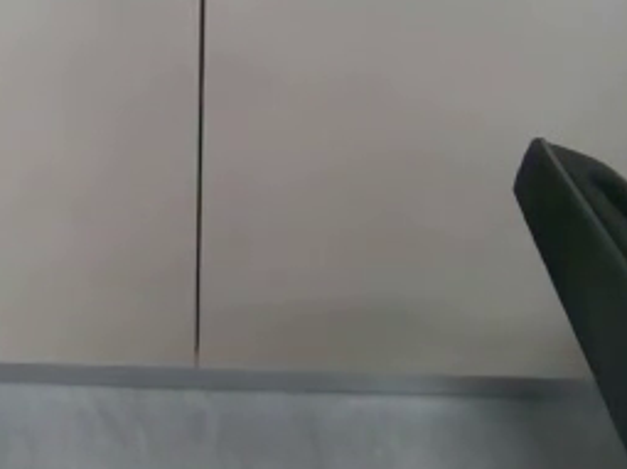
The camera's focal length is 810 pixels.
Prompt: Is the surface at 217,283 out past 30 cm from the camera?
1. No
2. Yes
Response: 2

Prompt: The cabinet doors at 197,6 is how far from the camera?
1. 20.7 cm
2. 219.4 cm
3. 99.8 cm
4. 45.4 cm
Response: 4

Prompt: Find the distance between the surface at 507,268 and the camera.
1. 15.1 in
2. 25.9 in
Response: 2

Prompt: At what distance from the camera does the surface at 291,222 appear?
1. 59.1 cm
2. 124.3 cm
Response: 1

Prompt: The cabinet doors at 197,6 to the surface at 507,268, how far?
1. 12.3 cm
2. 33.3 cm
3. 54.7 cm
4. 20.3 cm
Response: 2

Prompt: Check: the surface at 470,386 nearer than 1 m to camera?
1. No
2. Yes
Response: 2

